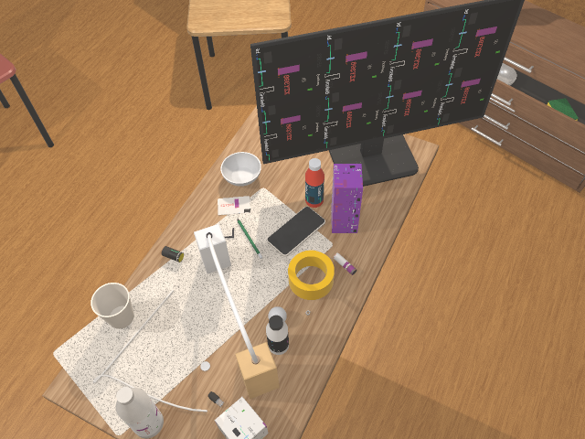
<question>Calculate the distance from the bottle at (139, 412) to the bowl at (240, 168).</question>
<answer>2.4 feet</answer>
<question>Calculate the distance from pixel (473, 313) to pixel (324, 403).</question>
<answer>2.2 feet</answer>
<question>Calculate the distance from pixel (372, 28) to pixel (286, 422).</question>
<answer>2.8 feet</answer>
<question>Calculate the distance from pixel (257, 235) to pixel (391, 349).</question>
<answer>2.9 feet</answer>
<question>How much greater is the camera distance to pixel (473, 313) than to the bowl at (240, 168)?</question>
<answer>1.8 feet</answer>
